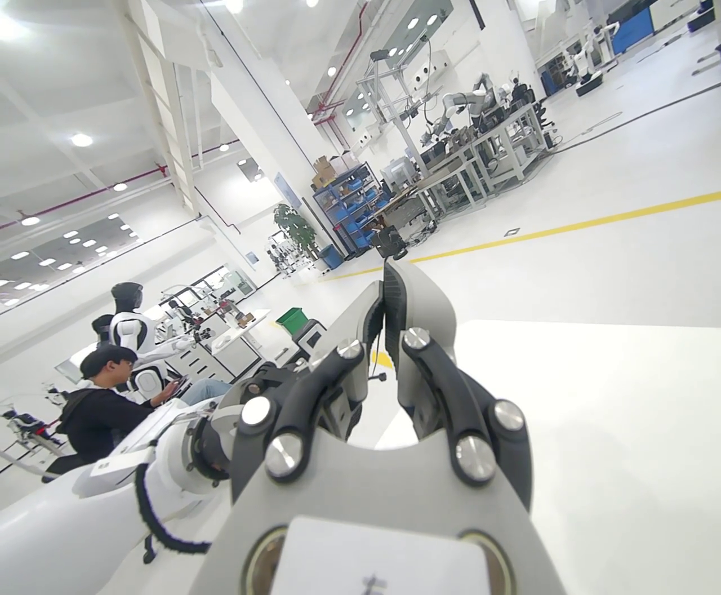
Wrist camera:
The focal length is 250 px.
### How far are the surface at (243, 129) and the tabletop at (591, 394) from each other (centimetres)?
530.0 cm

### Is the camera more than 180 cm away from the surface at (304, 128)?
Yep

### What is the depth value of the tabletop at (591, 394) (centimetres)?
30.7 cm

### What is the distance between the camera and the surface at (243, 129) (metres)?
4.149 m

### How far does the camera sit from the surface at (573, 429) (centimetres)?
28.7 cm

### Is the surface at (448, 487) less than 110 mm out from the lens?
Yep

